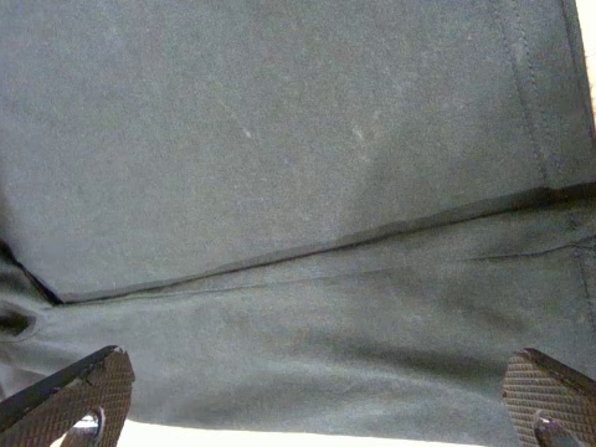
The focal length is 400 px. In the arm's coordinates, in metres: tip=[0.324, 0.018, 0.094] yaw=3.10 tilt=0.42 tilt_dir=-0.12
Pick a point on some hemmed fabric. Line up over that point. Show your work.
Hemmed fabric: at (297, 162)
Where the gripper would land: (411, 219)
Gap right in the image ~ -0.058 m
Gap up in the image ~ 0.020 m
Image right, in the arm's axes = (cos(yaw), sin(yaw)) = (cos(3.10), sin(3.10)) = (-0.999, 0.042)
Image up, in the arm's axes = (-sin(yaw), cos(yaw)) = (-0.042, -0.999)
Move = gap right * image right + gap up * image up = -0.058 * (-0.999, 0.042) + 0.020 * (-0.042, -0.999) = (0.057, -0.022) m
Target = tip + move = (0.324, 0.018) + (0.057, -0.022) = (0.381, -0.004) m
Distance to move = sqrt(0.057**2 + (-0.022)**2) = 0.061 m
Lined up before moving (within 0.02 m)? 0.061 >= 0.02, so no
